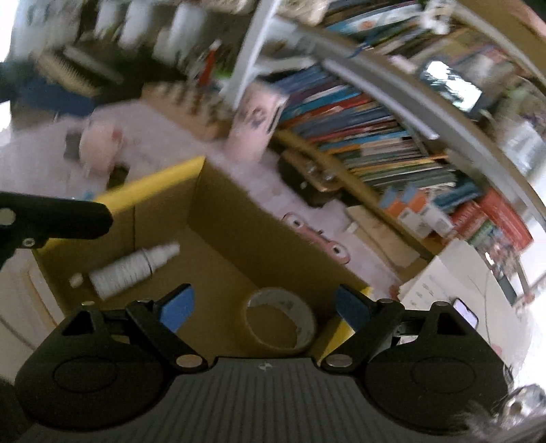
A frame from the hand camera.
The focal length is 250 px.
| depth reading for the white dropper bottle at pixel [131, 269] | 0.25 m |
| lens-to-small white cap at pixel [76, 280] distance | 0.22 m |
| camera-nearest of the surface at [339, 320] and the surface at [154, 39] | The surface at [339, 320] |
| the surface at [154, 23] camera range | 0.87 m |
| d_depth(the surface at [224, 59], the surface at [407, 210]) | 0.20 m |
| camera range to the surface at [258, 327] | 0.29 m |
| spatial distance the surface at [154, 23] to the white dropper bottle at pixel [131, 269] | 1.27 m |
